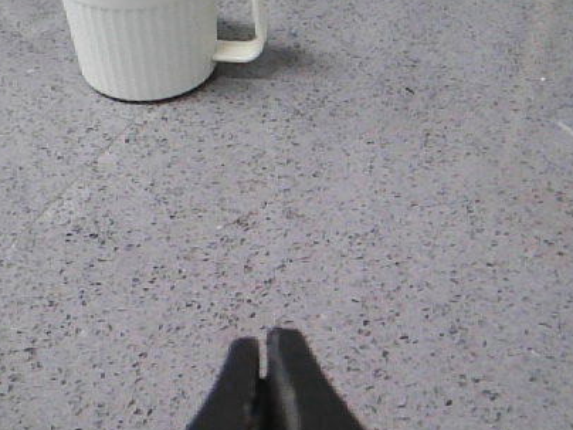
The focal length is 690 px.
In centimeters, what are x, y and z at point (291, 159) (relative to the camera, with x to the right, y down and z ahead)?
(0.2, -2.6, 32.8)

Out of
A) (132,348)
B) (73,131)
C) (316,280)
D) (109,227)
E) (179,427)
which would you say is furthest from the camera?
(73,131)

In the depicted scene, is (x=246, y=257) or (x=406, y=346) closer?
(x=406, y=346)

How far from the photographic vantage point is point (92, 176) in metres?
0.318

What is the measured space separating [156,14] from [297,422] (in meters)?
0.273

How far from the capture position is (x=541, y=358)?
0.248m

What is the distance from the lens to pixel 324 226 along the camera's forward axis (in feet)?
0.966

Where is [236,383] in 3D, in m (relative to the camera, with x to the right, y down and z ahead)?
(-0.007, 0.023, 0.096)

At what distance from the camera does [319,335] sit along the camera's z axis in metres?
0.253

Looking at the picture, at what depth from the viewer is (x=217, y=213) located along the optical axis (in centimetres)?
30.0

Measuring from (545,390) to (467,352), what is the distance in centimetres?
2.7

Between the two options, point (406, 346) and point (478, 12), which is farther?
point (478, 12)

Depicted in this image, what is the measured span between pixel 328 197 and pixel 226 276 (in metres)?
0.063

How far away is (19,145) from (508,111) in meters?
0.244

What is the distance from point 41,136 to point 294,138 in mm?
125

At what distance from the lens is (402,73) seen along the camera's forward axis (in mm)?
383

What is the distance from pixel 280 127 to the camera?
0.347m

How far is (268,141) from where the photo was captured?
338 millimetres

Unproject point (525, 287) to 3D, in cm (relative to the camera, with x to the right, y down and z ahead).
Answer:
(9.2, 2.8, 27.1)

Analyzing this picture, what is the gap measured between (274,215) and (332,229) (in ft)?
0.085

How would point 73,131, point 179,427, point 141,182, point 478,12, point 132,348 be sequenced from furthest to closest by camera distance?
point 478,12 → point 73,131 → point 141,182 → point 132,348 → point 179,427

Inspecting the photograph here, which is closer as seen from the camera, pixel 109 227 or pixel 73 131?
pixel 109 227

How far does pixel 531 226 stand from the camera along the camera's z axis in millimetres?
296
